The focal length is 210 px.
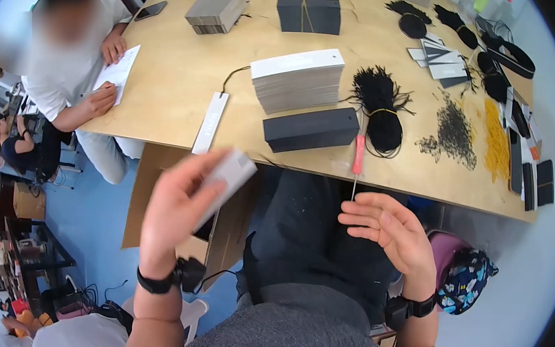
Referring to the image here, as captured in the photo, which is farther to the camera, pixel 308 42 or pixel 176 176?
pixel 308 42

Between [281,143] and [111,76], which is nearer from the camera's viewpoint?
[281,143]

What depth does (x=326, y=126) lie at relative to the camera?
0.835ft

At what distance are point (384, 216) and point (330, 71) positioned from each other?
0.658 ft

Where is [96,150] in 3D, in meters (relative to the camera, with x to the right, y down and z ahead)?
(-0.848, -0.111, 0.702)

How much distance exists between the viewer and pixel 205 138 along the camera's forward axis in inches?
13.86

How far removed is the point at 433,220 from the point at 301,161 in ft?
3.10

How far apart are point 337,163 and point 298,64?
162 mm

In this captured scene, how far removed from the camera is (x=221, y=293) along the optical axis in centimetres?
98.4

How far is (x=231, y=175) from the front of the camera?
241 millimetres

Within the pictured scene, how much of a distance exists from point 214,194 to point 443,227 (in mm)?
1185

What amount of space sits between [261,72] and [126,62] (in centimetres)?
49.2

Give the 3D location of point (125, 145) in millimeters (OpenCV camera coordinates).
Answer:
(-618, -116, 679)

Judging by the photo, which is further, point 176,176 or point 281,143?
point 281,143

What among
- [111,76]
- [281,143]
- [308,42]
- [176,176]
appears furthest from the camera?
[111,76]

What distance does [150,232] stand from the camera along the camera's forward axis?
0.603 feet

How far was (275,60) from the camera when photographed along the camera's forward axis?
9.80 inches

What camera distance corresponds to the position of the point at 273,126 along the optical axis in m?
0.27

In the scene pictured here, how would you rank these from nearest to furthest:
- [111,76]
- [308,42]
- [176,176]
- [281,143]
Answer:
[176,176]
[281,143]
[308,42]
[111,76]

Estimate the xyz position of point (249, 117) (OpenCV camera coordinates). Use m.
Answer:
(-0.049, -0.097, 0.351)

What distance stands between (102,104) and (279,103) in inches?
17.46

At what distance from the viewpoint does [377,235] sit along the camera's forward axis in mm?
275

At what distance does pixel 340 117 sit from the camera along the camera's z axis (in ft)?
0.84
